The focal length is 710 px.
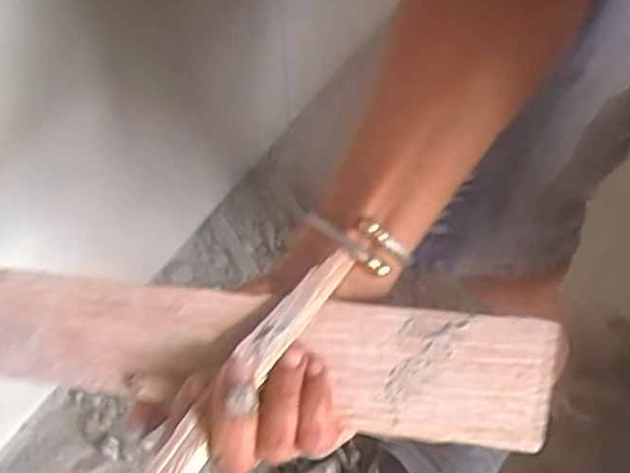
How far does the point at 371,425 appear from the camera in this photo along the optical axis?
33.1 centimetres

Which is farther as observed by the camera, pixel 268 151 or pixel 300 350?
pixel 268 151

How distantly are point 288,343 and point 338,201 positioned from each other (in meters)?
0.081

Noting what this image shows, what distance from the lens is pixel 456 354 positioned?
341mm

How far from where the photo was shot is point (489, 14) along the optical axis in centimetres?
34.6

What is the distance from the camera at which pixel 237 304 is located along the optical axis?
33.2 cm

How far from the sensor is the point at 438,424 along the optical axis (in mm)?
336

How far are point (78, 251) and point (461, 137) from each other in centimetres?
46.1

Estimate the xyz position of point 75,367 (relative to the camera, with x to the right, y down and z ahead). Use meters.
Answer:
(-0.110, 0.060, 0.316)

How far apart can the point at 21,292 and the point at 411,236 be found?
18.8 centimetres

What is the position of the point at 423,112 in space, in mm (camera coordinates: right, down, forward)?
(50, -56, 353)

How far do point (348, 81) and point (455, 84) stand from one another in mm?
738

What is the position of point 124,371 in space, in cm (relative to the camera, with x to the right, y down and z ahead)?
(-8.8, 6.3, 32.0)

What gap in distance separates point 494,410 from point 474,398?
11 millimetres

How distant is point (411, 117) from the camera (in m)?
0.353

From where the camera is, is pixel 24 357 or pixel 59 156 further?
pixel 59 156

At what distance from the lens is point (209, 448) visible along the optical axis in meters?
0.300

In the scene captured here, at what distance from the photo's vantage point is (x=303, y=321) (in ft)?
1.084

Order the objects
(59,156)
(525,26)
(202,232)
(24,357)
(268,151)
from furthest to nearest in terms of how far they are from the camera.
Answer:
(268,151) → (202,232) → (59,156) → (525,26) → (24,357)

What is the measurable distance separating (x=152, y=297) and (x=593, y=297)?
632 millimetres

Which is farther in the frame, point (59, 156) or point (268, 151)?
point (268, 151)

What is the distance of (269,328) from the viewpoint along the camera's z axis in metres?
0.324

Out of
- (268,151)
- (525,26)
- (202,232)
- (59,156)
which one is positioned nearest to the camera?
(525,26)
